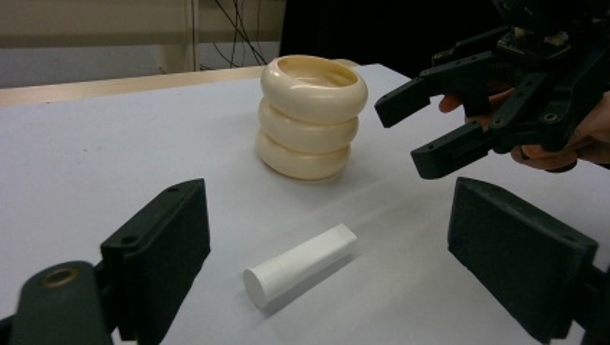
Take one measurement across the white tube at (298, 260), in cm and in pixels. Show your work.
True size: about 8.9 cm
Edges: (247, 293), (348, 229)
Apparent size = sqrt((348 - 247)^2 + (293 - 229)^2) = 120 px
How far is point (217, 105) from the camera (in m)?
0.422
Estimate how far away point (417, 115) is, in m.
0.503
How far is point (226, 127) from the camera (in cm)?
38.1
